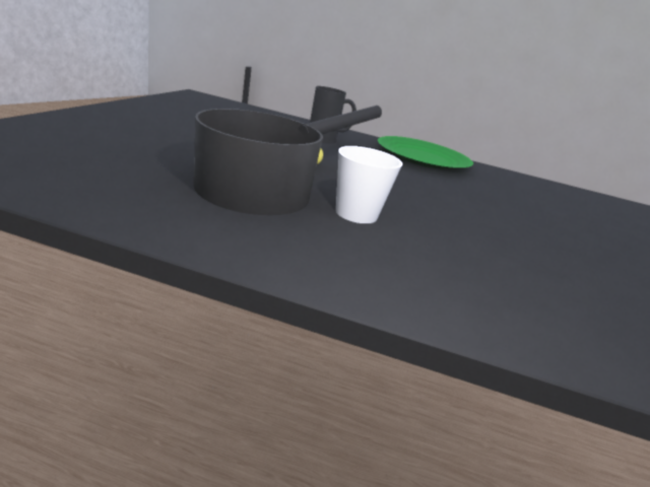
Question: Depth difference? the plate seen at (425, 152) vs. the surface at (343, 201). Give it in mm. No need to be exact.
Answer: 451

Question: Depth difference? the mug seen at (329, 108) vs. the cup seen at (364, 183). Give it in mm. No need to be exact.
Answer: 353

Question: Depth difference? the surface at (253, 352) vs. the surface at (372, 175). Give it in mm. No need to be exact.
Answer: 851

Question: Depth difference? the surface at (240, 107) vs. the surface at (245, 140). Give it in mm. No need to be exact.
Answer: 606

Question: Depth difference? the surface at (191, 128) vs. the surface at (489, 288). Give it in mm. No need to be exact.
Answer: 350

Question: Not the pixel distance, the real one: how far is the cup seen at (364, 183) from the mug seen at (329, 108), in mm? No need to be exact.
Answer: 413

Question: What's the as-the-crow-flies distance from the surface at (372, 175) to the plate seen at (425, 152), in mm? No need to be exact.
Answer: 536

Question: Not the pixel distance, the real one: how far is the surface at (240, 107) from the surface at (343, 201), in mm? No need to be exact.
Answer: 650

